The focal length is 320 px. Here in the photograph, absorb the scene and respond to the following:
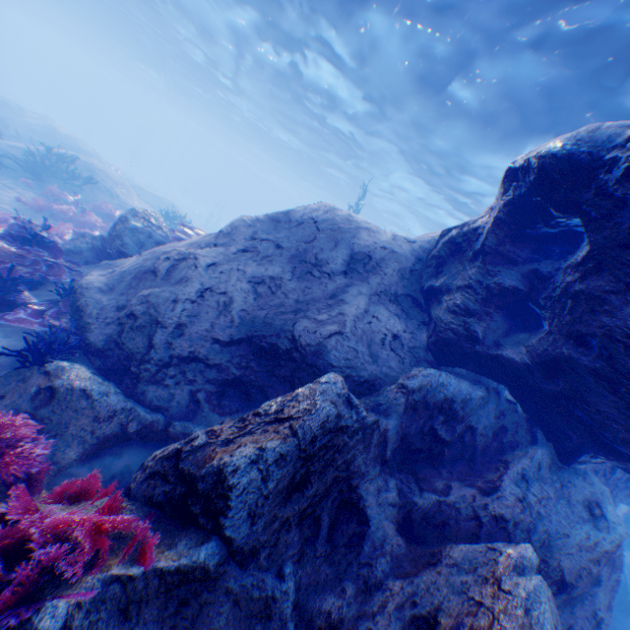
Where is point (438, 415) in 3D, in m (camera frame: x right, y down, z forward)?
(1.65, 1.35, 4.20)

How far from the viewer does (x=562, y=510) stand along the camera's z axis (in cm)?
375

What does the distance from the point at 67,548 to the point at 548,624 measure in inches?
133

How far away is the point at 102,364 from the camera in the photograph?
502cm

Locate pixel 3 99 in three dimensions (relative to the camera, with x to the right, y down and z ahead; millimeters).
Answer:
(-20322, -14030, 20547)

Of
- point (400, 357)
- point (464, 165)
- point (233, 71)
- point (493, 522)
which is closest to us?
point (493, 522)

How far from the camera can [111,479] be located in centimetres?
365

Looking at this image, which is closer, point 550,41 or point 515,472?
point 515,472

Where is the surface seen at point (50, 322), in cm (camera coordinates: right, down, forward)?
(-442, 12, 527)

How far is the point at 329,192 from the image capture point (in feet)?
140

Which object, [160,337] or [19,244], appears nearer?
[160,337]

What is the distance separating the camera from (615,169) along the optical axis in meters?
3.01

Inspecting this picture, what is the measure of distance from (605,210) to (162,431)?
5.83 m

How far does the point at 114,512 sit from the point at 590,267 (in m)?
5.27

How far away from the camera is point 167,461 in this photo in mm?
2994

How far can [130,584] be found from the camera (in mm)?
2174

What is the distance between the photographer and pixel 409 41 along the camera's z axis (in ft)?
34.3

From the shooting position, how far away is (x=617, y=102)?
8281 mm

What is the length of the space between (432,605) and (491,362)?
303cm

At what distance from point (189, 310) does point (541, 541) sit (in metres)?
5.30

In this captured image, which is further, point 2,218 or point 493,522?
point 2,218

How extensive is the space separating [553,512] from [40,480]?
551 cm

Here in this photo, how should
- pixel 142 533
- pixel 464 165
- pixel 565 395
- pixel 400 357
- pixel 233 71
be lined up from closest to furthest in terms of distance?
pixel 142 533 → pixel 565 395 → pixel 400 357 → pixel 464 165 → pixel 233 71
